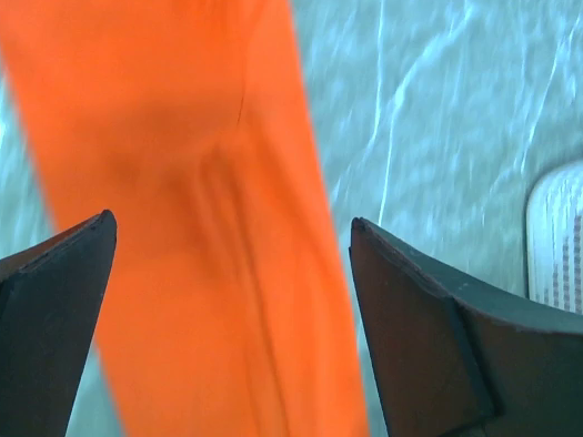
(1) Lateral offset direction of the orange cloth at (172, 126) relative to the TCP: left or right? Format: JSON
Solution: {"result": "left"}
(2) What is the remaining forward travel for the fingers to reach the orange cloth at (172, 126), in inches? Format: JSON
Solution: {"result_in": 5.7}
